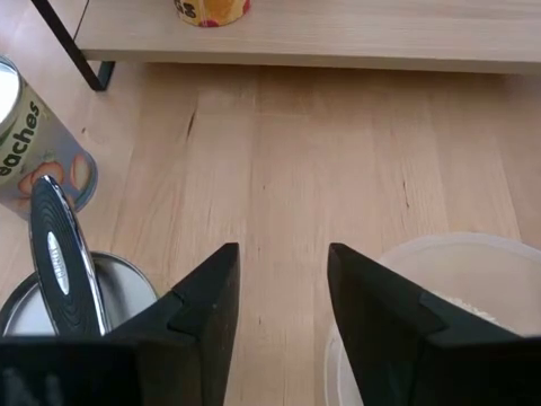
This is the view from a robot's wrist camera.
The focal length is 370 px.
[request] What's the range from the camera to the surface at column 176, row 123?
A) 6.6 cm B) 13.9 cm C) 29.2 cm
[reply] C
[request] Is it the surface at column 273, row 182 or the surface at column 143, row 324 that's closer to the camera?
A) the surface at column 273, row 182 B) the surface at column 143, row 324
[reply] B
[request] Estimate how far from the lens the surface at column 304, row 36 is.
A) 13.3 cm B) 27.1 cm
[reply] B
[request] So is the surface at column 71, row 90 further from the camera than 20 cm, would you say?
A) No B) Yes
[reply] B
[request] Now find how far the surface at column 176, row 123 is from the surface at column 143, row 324.
A) 15.1 cm B) 25.3 cm
[reply] B
[request] Let me check the distance from the surface at column 157, row 194 to the surface at column 304, row 36.
A) 16.1 cm B) 8.6 cm
[reply] A
